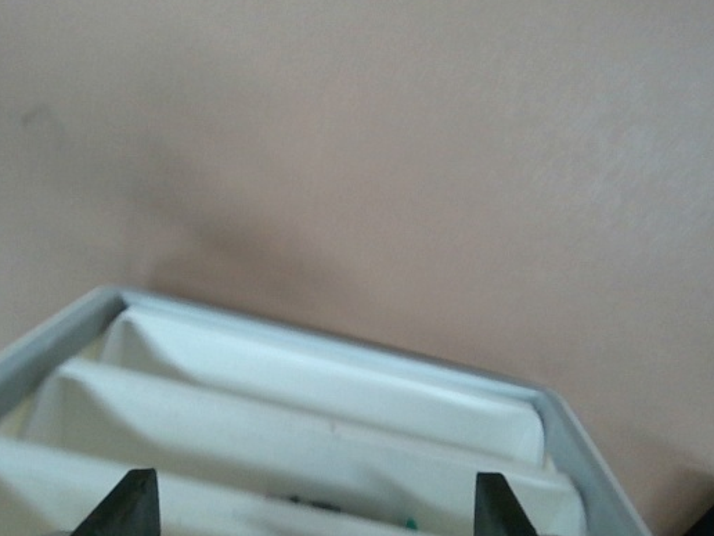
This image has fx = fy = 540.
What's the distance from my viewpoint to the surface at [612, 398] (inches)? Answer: Roughly 12.9 in
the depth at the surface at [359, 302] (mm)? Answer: Roughly 323 mm
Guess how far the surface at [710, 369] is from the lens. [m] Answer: Roughly 0.317 m
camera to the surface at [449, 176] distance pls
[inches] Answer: Roughly 11.7 in
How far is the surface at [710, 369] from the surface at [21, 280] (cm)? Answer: Roughly 42.7 cm
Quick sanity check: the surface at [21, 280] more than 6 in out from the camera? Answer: Yes
